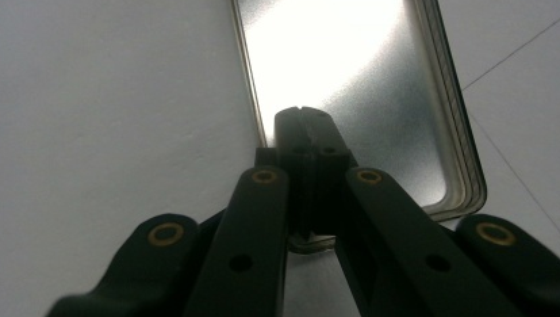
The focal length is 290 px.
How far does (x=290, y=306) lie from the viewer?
0.342 feet

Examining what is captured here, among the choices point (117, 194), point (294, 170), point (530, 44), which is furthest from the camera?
point (530, 44)

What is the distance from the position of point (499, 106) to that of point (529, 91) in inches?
0.61

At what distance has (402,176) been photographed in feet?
0.373

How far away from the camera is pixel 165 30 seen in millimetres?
111

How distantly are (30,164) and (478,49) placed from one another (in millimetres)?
179

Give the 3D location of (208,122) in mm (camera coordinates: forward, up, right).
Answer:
(109, 13, -26)

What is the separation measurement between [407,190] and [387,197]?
0.165ft

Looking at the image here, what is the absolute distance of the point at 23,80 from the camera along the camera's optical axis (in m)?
0.104

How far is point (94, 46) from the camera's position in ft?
0.354

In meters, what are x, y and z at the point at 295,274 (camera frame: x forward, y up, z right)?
(0.106, -0.042, 0.006)

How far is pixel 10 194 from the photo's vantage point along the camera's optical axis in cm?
10.0

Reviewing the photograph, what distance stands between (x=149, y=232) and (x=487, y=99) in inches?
5.29

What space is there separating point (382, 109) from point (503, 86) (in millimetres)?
55

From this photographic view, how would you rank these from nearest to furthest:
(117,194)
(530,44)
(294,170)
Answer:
(294,170), (117,194), (530,44)

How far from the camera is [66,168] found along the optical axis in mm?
102

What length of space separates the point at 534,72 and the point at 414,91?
5.5cm

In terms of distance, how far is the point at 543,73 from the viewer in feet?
0.408

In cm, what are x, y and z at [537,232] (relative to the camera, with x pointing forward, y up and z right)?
(11.6, -2.9, 10.3)

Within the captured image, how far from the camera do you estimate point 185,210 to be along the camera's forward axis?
10.5 centimetres

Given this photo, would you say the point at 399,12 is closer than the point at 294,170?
No

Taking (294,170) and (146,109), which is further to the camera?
(146,109)

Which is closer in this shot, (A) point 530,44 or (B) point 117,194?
(B) point 117,194
